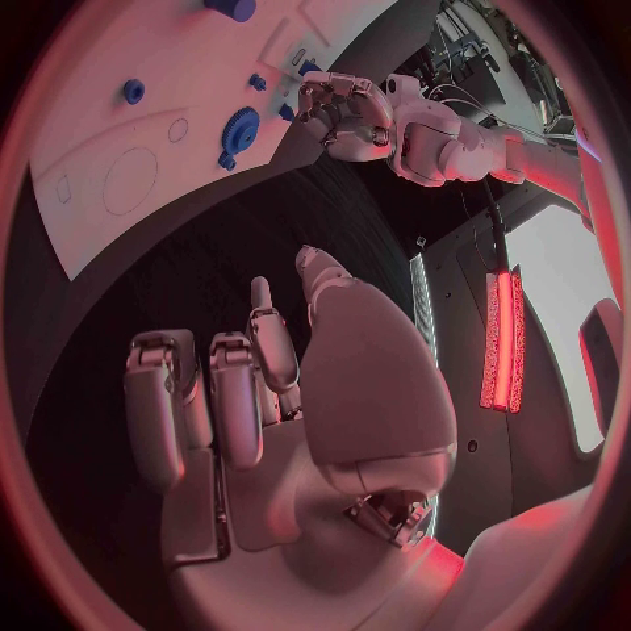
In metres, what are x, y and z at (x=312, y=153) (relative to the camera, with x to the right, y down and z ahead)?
(0.008, -0.505, 0.582)

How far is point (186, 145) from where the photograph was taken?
0.14 m

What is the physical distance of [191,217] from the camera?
0.898ft

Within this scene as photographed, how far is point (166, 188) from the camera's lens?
159mm

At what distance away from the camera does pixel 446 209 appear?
196.4 centimetres

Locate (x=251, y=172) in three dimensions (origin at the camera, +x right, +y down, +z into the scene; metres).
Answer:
(-0.140, -0.275, 0.362)

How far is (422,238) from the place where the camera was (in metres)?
2.44

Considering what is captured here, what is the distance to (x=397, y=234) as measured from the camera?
8.509ft

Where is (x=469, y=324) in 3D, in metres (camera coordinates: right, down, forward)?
(1.507, 0.063, 1.281)

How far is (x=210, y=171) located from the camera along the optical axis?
216 millimetres

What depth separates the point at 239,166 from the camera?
27.4cm

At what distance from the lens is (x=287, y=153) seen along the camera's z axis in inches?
16.91
